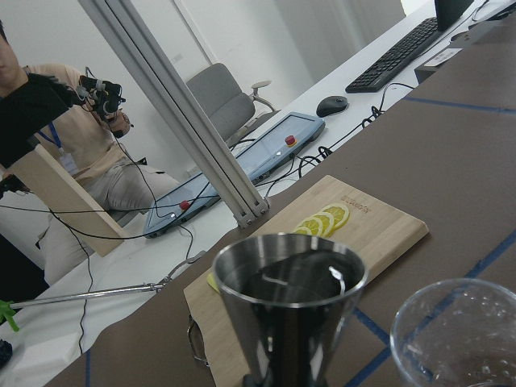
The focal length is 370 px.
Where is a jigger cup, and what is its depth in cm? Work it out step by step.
Position in the image: (282, 328)
Edge pixels: (226, 310), (352, 310)
Apparent size = 352 - 226 = 126 px
True size ≈ 6.3 cm
Depth = focal length · true size / apparent size = 370 · 6.3 / 126 = 18.5 cm
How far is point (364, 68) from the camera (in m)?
1.318
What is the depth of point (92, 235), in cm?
123.3
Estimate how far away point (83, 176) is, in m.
1.591
